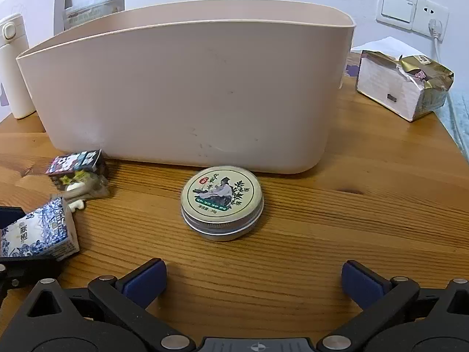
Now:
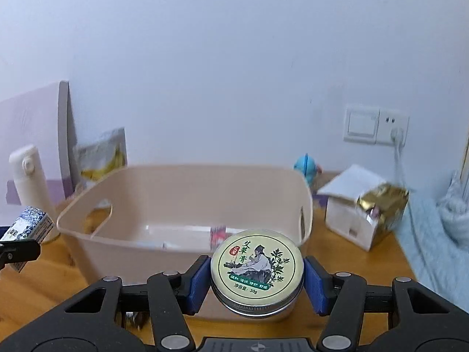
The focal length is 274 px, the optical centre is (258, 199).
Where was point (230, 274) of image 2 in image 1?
moved
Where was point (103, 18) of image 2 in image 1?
out of view
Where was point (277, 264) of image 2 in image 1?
moved
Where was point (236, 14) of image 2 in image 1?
out of view
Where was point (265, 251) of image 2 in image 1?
moved
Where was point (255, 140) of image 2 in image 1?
hidden
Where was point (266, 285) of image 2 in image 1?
moved
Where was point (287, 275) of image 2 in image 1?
moved
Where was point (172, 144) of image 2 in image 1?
hidden
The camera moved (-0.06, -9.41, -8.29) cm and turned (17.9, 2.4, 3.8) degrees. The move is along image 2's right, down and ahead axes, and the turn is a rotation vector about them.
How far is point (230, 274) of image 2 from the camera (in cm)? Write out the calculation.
Same point in image 1: it moved, so can't triangulate
Estimated depth ≈ 12.6 cm
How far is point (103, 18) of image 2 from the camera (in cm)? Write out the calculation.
Same point in image 1: out of view, so can't triangulate
Estimated depth ≈ 53.4 cm
